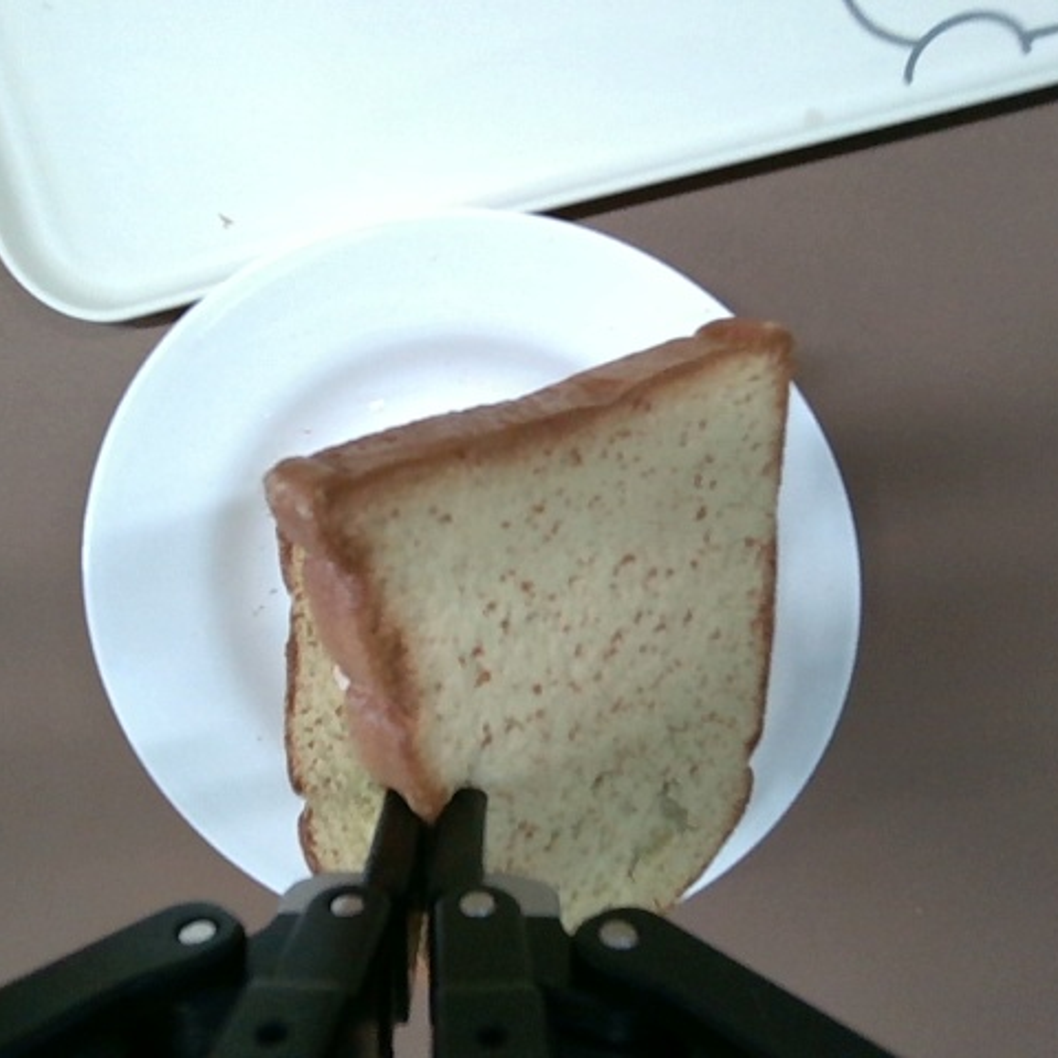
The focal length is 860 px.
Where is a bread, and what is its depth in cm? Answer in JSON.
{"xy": [530, 574], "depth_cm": 15.2}
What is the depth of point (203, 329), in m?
0.233
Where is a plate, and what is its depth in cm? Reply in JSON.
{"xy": [369, 329], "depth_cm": 23.7}
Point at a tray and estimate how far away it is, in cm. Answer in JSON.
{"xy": [153, 144], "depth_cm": 25.5}
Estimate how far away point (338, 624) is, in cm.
13.6
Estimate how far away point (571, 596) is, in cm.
16.0
